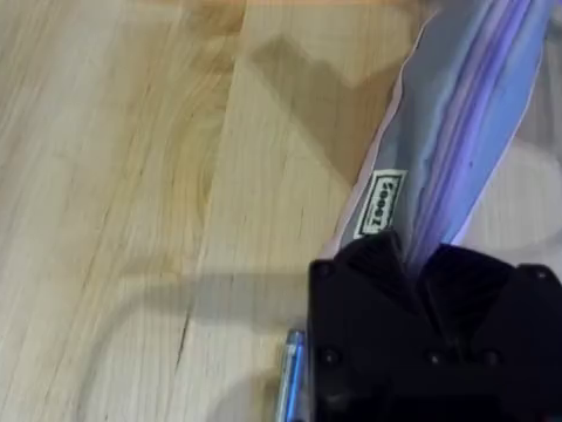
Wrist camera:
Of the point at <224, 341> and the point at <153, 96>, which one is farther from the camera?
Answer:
The point at <153, 96>
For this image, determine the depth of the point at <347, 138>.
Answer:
Approximately 0.290 m
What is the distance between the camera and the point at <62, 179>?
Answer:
Approximately 0.287 m
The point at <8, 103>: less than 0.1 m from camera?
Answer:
No
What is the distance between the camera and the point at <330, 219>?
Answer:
Approximately 0.272 m
